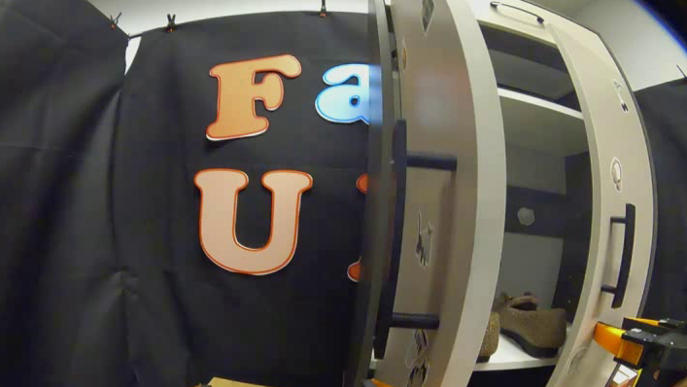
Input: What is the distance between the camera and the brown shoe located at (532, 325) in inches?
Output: 17.2 inches
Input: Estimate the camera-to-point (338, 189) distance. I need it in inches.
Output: 32.8 inches
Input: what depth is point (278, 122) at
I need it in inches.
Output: 33.8 inches
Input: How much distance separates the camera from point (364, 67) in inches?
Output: 34.9 inches
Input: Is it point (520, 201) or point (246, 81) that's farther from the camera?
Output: point (246, 81)
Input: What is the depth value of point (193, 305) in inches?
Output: 32.1 inches
